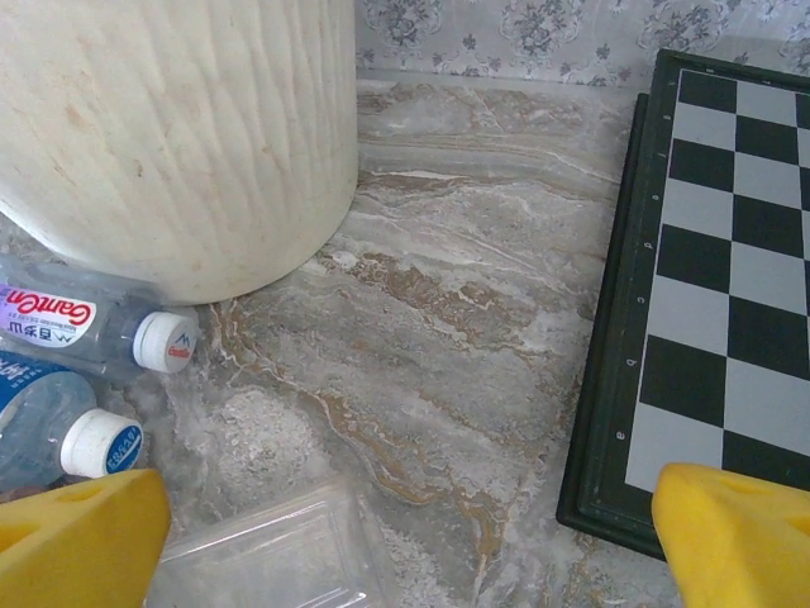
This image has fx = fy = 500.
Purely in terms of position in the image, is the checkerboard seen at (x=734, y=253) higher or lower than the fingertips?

Higher.

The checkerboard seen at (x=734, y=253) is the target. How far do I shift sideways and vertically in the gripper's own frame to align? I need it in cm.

Right by 18.9 centimetres and down by 2.2 centimetres.

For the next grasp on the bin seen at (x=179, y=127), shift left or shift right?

Left.

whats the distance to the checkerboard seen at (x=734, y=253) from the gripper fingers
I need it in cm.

27.5 centimetres.

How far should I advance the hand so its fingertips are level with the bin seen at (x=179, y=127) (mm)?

134 millimetres.

